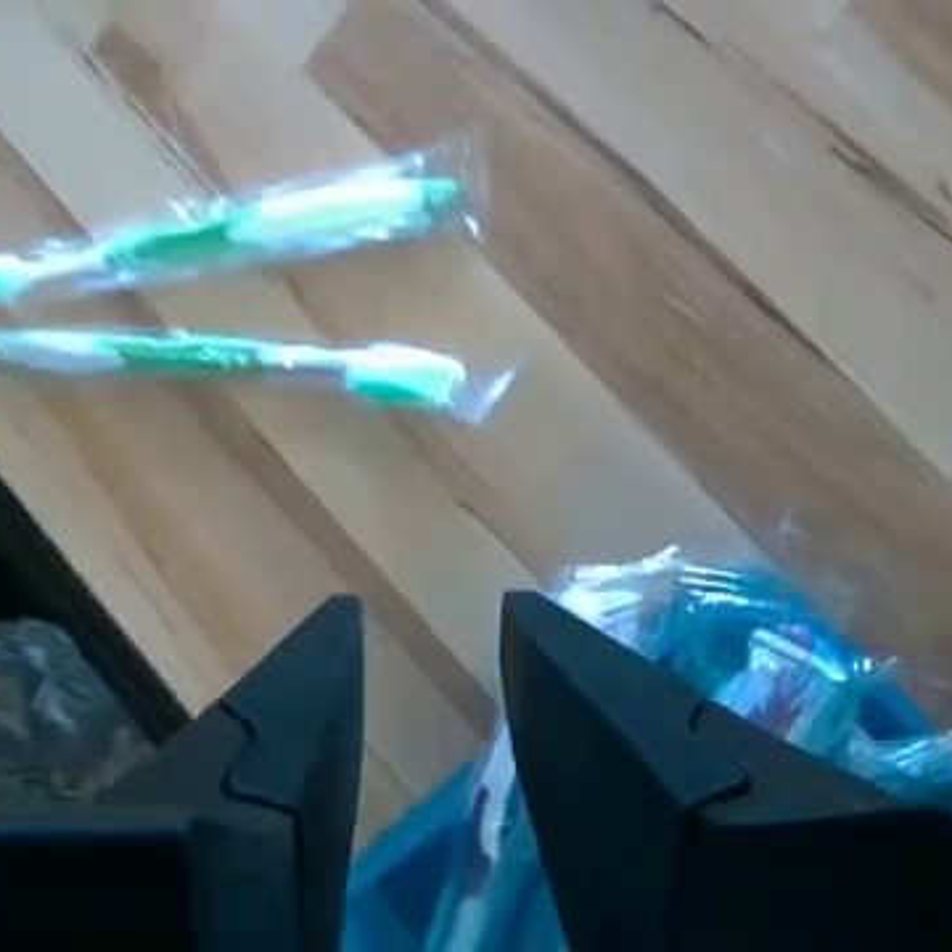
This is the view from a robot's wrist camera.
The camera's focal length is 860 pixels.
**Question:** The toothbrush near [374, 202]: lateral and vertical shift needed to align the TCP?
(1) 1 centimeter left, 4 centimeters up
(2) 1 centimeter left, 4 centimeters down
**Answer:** 1

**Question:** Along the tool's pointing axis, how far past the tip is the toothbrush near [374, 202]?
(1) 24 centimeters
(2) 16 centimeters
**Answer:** 2

